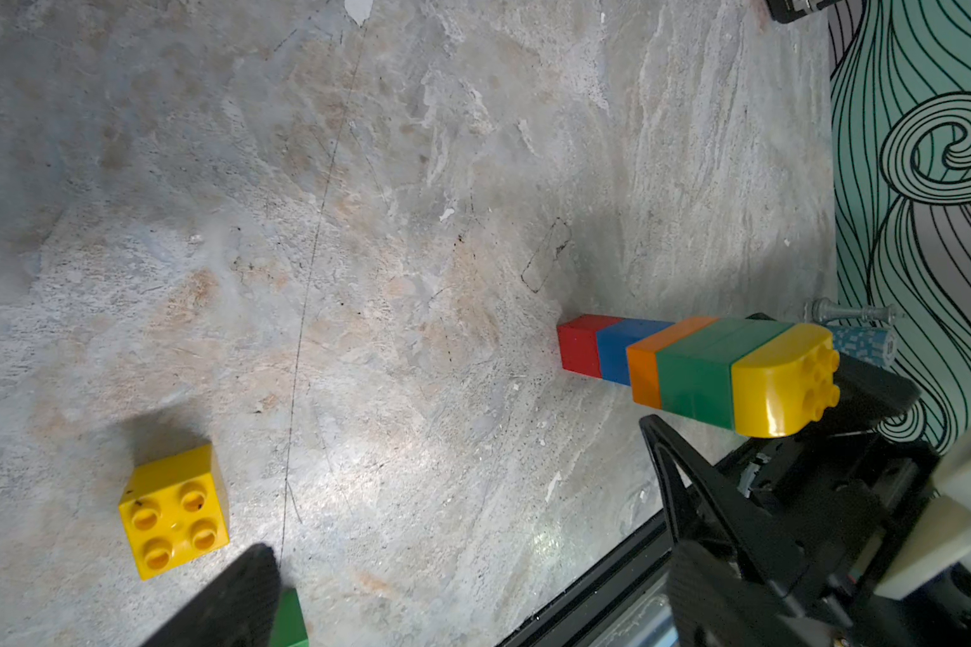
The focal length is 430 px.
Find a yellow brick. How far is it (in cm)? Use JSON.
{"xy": [173, 500], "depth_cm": 17.3}
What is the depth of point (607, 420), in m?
0.35
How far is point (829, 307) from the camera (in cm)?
52.0
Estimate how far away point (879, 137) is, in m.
0.54
